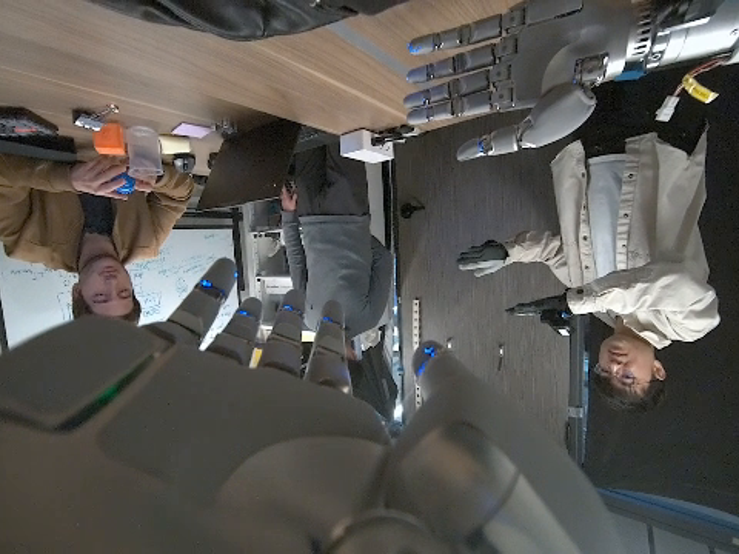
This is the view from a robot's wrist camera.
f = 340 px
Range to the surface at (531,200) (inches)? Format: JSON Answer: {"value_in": 59.8}
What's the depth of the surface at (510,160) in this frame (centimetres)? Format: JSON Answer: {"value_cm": 153.8}
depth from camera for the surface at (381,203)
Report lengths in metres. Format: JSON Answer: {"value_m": 1.838}
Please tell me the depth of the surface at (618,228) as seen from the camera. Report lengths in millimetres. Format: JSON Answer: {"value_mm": 1171}
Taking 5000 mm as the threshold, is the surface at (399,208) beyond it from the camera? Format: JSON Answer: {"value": false}
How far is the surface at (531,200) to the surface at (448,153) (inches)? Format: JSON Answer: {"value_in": 17.0}
